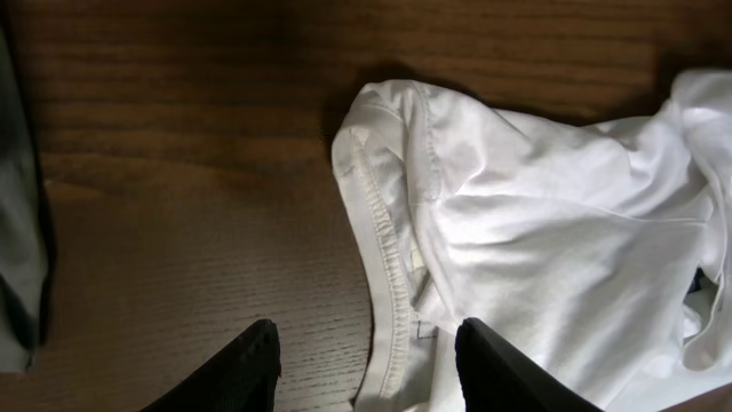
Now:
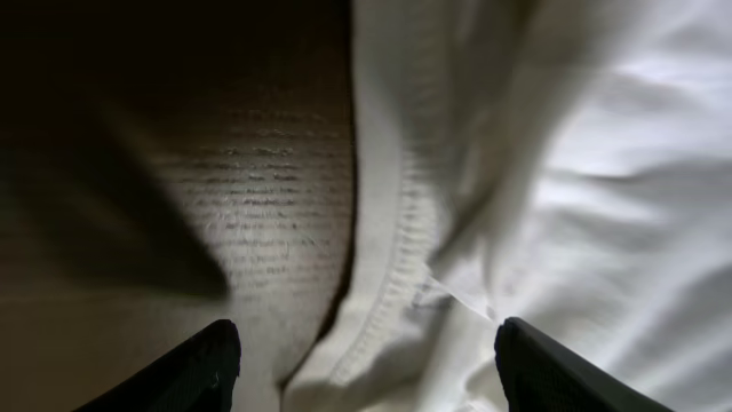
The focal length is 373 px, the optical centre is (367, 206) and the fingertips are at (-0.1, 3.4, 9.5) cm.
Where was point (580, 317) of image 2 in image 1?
[512, 324]
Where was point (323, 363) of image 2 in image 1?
[373, 381]
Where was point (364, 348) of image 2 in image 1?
[394, 367]
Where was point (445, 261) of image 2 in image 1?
[420, 301]
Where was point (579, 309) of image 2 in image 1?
[510, 319]
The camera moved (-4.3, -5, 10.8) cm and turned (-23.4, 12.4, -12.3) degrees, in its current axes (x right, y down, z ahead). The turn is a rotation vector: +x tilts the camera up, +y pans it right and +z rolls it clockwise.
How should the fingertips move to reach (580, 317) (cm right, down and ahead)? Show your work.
In image 1: (512, 324)
Lens distortion: small
Corrected for the turn = (512, 324) rotated by (23.4, -12.4, 12.3) degrees = (410, 183)
Shift in x = 410 - 580 = -170 px
Pixels from centre = 410 - 367 = 43 px
Depth = (focal length * move right - pixels from centre * move ahead) / shift = (373 * (-4.3) - 43 * 10.8) / (-170) = (-1603.9 - 464.4) / (-170) = -2068.3 / (-170) = 12.2 cm
Right of the camera = (x - centre x) * depth / focal length = (580 - 367) * 12.2 / 373 = 7.0 cm
Down from the camera = (y - centre y) * depth / focal length = (317 - 206) * 12.2 / 373 = 3.6 cm
Offset = (right, down, depth) - fingertips = (7.0, 3.6, 12.2) - (-0.1, 3.4, 9.5) = (7.1, 0.2, 2.7) cm
Would closing now pinch that exact spot? no
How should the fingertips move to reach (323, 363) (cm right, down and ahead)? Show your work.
In image 1: (373, 381)
Lens distortion: small
Corrected for the turn = (373, 381) rotated by (23.4, -12.4, 12.3) degrees = (275, 209)
Shift in y = 209 - 363 = -154 px
Pixels from centre = 209 - 206 = 3 px
Depth = (focal length * move down - pixels from centre * move ahead) / shift = (373 * (-5) - 3 * 10.8) / (-154) = (-1865 - 32.4) / (-154) = -1897.4 / (-154) = 12.3 cm
Right of the camera = (x - centre x) * depth / focal length = (323 - 367) * 12.3 / 373 = -1.5 cm
Down from the camera = (y - centre y) * depth / focal length = (363 - 206) * 12.3 / 373 = 5.2 cm
Offset = (right, down, depth) - fingertips = (-1.5, 5.2, 12.3) - (-0.1, 3.4, 9.5) = (-1.4, 1.8, 2.8) cm
Would closing now pinch that exact spot? no
